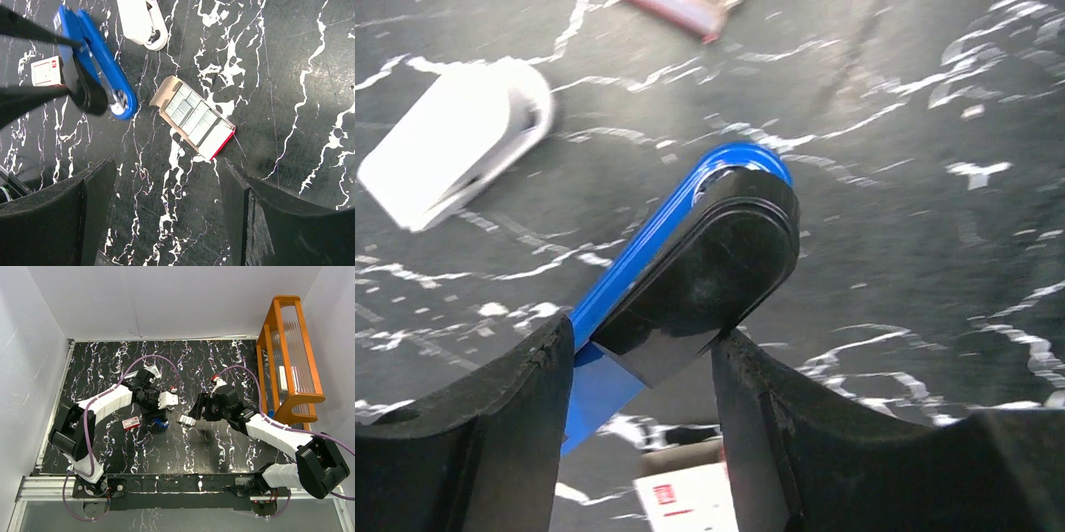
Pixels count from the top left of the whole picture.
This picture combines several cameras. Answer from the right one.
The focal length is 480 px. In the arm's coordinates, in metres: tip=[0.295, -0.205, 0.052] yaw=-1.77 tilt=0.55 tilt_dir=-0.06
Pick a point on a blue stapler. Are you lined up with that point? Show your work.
Blue stapler: pixel (709, 237)
Going straight down, the gripper lands at: (641, 327)
Error right in the picture ≈ 0.018 m
Error up in the picture ≈ 0.035 m
Picture right, in the arm's axes = (cos(yaw), sin(yaw)) = (cos(-1.77), sin(-1.77)) = (-0.198, -0.980)
Picture up, in the arm's axes = (-sin(yaw), cos(yaw)) = (0.980, -0.198)
Move = error right * picture right + error up * picture up = 0.018 * (-0.198, -0.980) + 0.035 * (0.980, -0.198) = (0.031, -0.025) m
Target = tip + move = (0.295, -0.205) + (0.031, -0.025) = (0.326, -0.230) m
Length of the move = sqrt(0.031^2 + (-0.025)^2) = 0.040 m
Lined up (within 0.02 m)? 0.040 >= 0.02, so no
